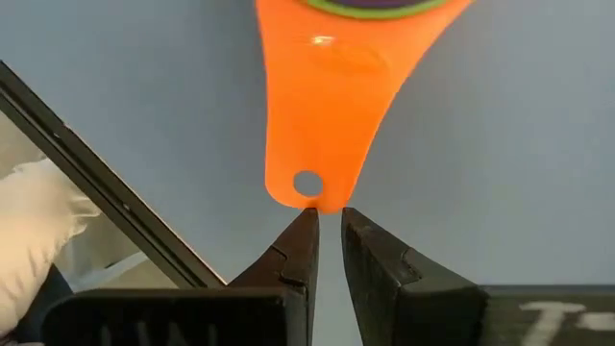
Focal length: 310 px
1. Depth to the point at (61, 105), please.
Depth: 15.6 centimetres.
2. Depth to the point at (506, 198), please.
Depth: 14.2 centimetres.
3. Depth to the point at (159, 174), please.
Depth: 15.8 centimetres.
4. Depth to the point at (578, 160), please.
Depth: 13.5 centimetres.
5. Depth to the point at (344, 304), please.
Depth: 16.1 centimetres.
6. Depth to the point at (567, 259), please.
Depth: 14.4 centimetres.
